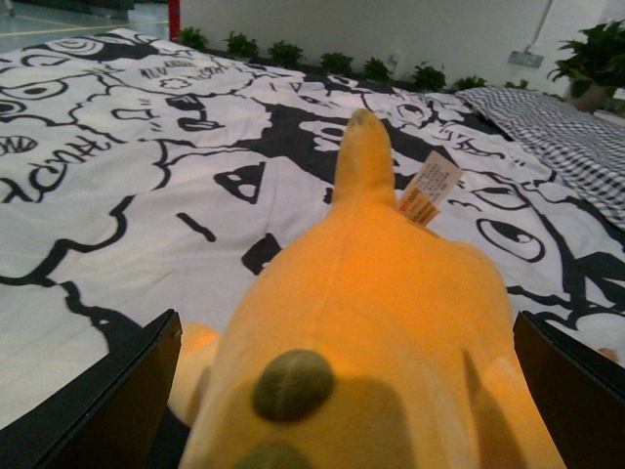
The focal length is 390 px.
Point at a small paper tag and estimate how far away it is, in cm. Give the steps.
Location: (429, 191)
Edges: (413, 178), (443, 199)
Apparent size = √((443 − 413)² + (199 − 178)²) = 37 px
Actual size ≈ 2.0 cm
Depth = focal length × actual size ÷ apparent size = 390 × 2.0 ÷ 37 = 21.1 cm
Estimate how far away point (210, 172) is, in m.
0.468
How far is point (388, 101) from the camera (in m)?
1.025
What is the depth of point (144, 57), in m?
0.981
